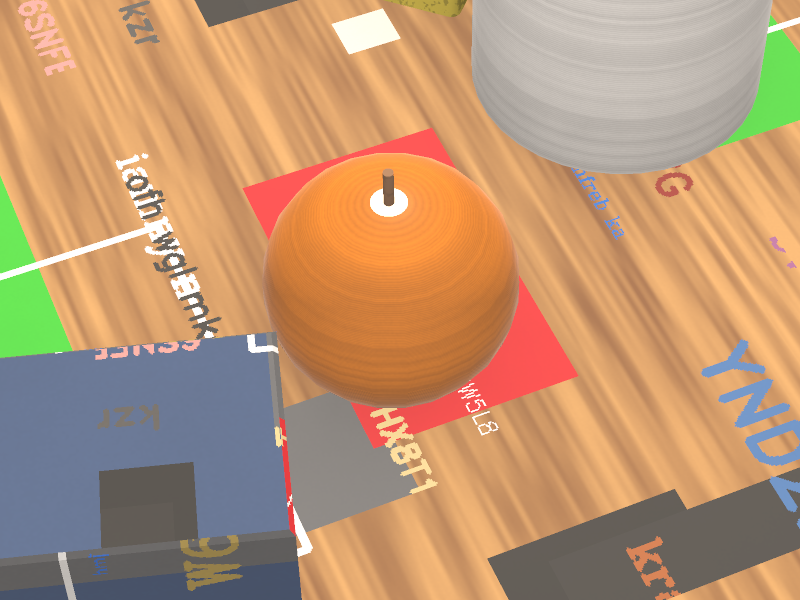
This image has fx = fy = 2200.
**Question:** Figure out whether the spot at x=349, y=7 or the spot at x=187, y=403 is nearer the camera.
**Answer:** In the depth comparison of the spot at x=187, y=403 and the spot at x=349, y=7, the closer one is the spot at x=187, y=403.

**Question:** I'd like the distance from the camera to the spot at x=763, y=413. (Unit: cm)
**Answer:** From the viewpoint of this photo, the spot at x=763, y=413 is 53.4 centimeters away.

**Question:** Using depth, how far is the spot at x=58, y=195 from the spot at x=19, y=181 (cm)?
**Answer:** Taking depth into account, the spot at x=58, y=195 and the spot at x=19, y=181 are 1.2 centimeters apart.

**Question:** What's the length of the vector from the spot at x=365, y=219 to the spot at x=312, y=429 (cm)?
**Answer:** As the crow flies, the spot at x=365, y=219 to the spot at x=312, y=429 is 6.1 centimeters.

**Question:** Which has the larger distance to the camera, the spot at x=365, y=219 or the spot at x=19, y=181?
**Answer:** Comparing how far the spot at x=365, y=219 and the spot at x=19, y=181 are from the camera, the farther is the spot at x=19, y=181.

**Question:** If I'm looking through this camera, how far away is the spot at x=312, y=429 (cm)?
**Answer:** The camera sees the spot at x=312, y=429 at a depth of 53.3 centimeters.

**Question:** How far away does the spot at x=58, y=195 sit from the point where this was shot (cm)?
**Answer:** The distance from the camera to the spot at x=58, y=195 is 58.2 centimeters.

